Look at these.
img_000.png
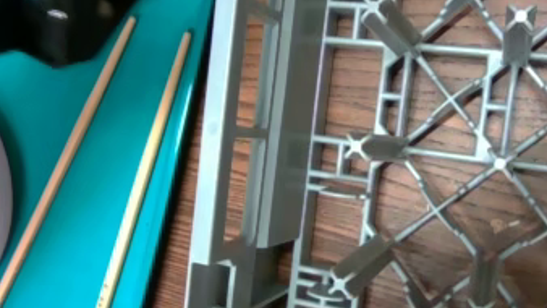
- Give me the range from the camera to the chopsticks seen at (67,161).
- 14.4 inches
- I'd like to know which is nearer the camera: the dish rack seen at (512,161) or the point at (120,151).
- the dish rack seen at (512,161)
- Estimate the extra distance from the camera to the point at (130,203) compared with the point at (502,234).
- 3.7 inches
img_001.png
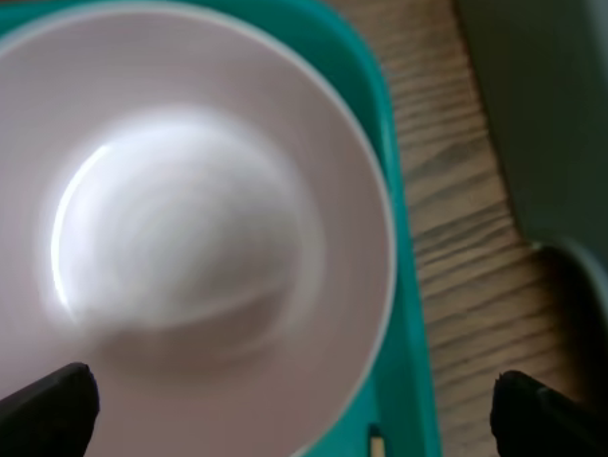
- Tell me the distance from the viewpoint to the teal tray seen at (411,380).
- 5.5 inches
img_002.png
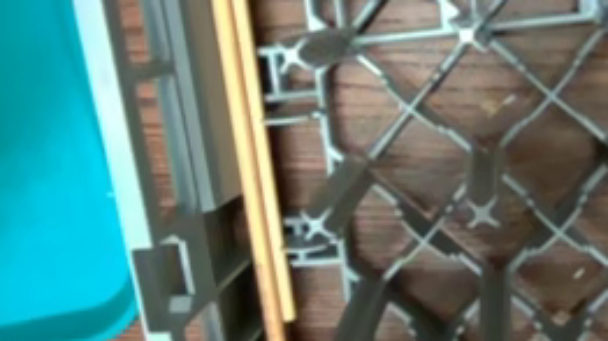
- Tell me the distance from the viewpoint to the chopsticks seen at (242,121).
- 12.1 inches
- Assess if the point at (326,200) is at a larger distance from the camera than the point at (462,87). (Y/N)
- N
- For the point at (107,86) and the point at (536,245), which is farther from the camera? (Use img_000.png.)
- the point at (107,86)
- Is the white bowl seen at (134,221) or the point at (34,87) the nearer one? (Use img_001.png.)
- the point at (34,87)
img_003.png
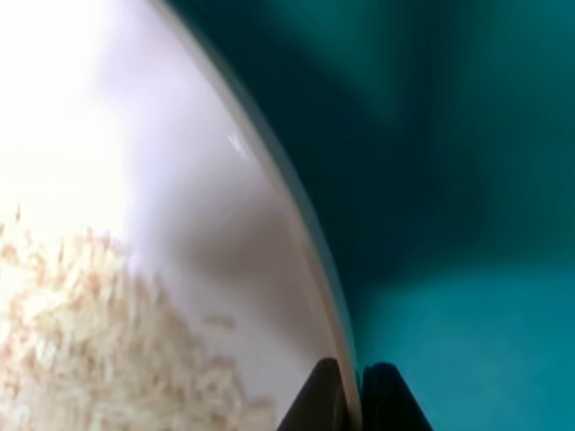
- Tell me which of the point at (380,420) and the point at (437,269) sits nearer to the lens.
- the point at (380,420)
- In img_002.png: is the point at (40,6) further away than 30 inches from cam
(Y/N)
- N
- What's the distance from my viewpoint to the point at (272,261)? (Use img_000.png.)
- 10.9 inches
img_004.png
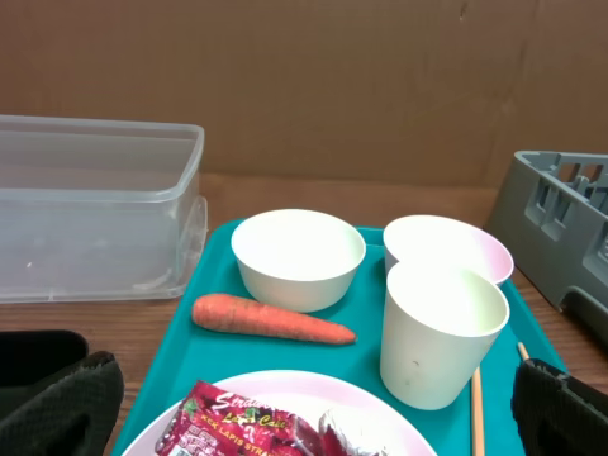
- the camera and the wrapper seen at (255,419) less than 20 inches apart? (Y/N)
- Y
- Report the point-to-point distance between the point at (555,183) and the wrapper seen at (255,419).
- 14.2 inches
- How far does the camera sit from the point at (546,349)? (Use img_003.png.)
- 4.2 inches
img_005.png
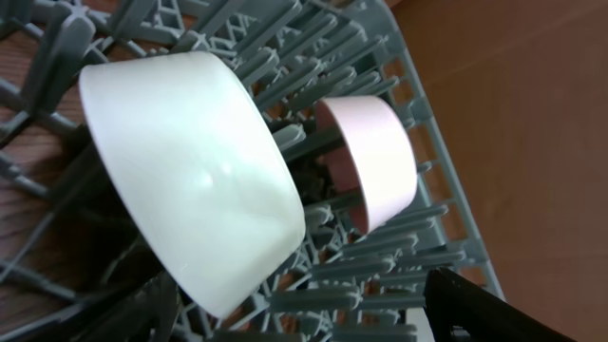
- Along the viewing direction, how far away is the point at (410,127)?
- 15.9 inches
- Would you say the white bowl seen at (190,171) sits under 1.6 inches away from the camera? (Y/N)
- N
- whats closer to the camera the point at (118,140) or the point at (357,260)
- the point at (118,140)
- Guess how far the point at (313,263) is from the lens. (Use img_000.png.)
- 11.5 inches
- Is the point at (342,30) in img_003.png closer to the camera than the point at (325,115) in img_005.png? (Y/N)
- Y
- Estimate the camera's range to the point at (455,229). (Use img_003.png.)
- 4.1 inches
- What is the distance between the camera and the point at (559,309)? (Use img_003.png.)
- 4.1 inches
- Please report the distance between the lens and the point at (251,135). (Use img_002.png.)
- 12.2 inches
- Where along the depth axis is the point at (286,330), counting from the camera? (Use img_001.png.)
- 5.7 inches
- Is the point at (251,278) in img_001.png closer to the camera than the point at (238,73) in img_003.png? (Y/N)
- N
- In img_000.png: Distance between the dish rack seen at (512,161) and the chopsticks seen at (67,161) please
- 10.9 inches
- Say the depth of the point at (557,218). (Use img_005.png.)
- 21.0 inches
